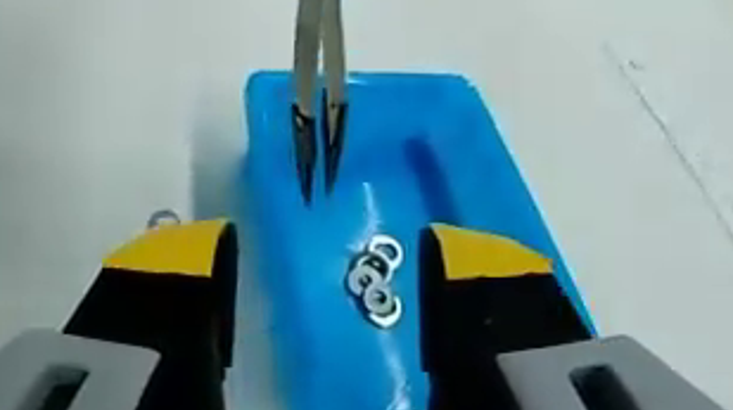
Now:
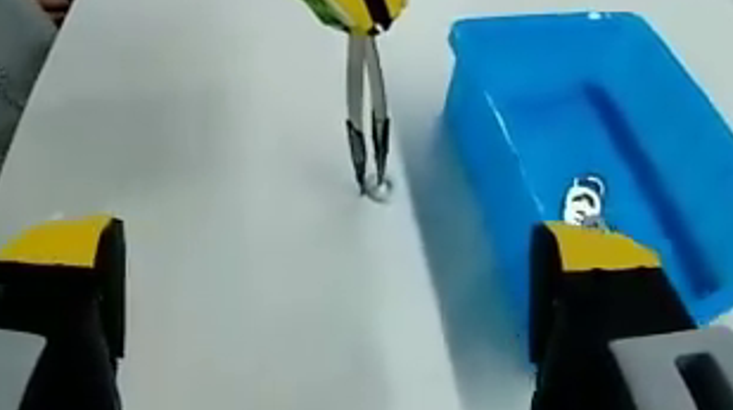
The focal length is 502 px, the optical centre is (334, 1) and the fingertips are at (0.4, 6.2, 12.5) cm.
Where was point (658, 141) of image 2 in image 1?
[473, 210]
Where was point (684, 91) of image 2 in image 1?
[500, 163]
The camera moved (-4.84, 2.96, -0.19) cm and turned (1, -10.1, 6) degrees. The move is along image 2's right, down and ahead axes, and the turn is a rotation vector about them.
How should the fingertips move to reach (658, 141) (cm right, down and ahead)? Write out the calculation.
Same point in image 1: (473, 210)
Lens distortion: noticeable, but triangulation still works here
With the camera's turn undone = (473, 210) rotated by (-1, 10.1, -6) degrees = (600, 214)
Parallax in y = 214 − 141 = 73 px
Pixels from centre = 214 − 1 = 213 px
Depth = (focal length × move down − pixels from centre × move ahead) / parallax = (502 × 2.96 − 213 × (-0.19)) / 73 = (1485.92 − (-40.47)) / 73 = 1526.39 / 73 = 20.9 cm
Right of the camera ≈ 16.4 cm
Down from the camera ≈ 7.1 cm
Offset = (right, down, depth) − fingertips = (16.4, 7.1, 20.9) − (0.4, 6.2, 12.5) = (16.0, 0.9, 8.4) cm
If I closed now, would that point be between the fingertips? no
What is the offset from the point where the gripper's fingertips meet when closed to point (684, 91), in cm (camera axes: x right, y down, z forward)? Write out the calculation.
Same point in image 1: (500, 163)
Lens distortion: noticeable, but triangulation still works here
With the camera's turn undone = (500, 163) rotated by (-1, 10.1, -6) degrees = (625, 162)
Parallax in y = 162 − 91 = 71 px
Pixels from centre = 162 − 1 = 161 px
Depth = (focal length × move down − pixels from centre × move ahead) / parallax = (502 × 2.96 − 161 × (-0.19)) / 71 = (1485.92 − (-30.59)) / 71 = 1516.51 / 71 = 21.4 cm
Right of the camera ≈ 18.4 cm
Down from the camera ≈ 4.7 cm
Offset = (right, down, depth) − fingertips = (18.4, 4.7, 21.4) − (0.4, 6.2, 12.5) = (18.0, -1.5, 8.9) cm
If I closed now, would that point be between the fingertips? no
